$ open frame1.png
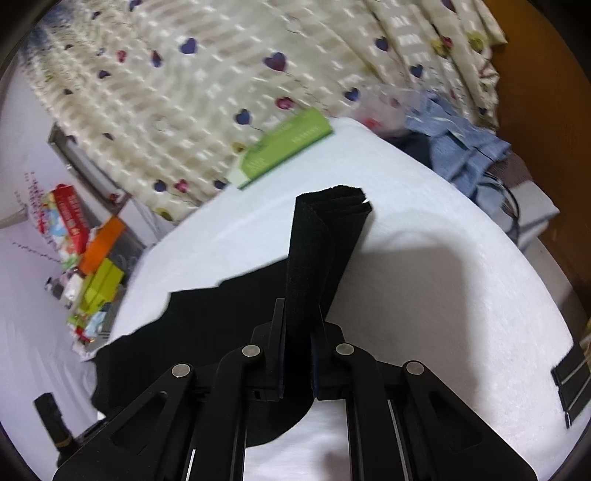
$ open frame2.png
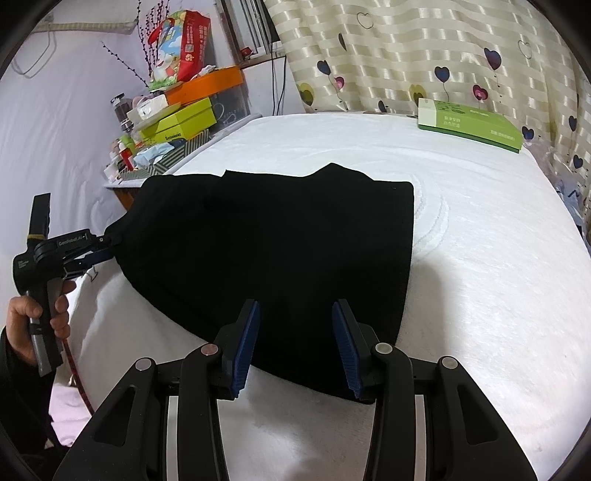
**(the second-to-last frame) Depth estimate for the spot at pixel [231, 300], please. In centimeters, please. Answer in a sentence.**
Relative to the camera, the spot at pixel [231, 300] sits at a depth of 24.2cm.

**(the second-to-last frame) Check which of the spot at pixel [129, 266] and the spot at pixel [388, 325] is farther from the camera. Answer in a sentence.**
Of the spot at pixel [129, 266] and the spot at pixel [388, 325], the camera is farther from the spot at pixel [129, 266].

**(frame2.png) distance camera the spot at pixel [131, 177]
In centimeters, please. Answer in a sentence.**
The depth of the spot at pixel [131, 177] is 59.0cm.

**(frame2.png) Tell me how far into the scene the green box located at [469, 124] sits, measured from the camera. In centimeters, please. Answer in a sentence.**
The depth of the green box located at [469, 124] is 28.5cm.

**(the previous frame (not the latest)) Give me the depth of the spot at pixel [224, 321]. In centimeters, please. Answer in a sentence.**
The distance between the lens and the spot at pixel [224, 321] is 22.5cm.

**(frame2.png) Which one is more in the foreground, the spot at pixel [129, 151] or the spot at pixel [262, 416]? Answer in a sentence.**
When the spot at pixel [129, 151] and the spot at pixel [262, 416] are compared by distance to the camera, the closer is the spot at pixel [262, 416].

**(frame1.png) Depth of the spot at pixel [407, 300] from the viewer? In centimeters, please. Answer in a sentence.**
The distance from the camera to the spot at pixel [407, 300] is 14.2cm.

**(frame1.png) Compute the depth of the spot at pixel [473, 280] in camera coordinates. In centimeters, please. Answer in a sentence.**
The camera sees the spot at pixel [473, 280] at a depth of 11.8cm.

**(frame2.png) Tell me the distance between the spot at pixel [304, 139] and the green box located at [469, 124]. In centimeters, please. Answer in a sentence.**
The direct distance between the spot at pixel [304, 139] and the green box located at [469, 124] works out to 33.1cm.

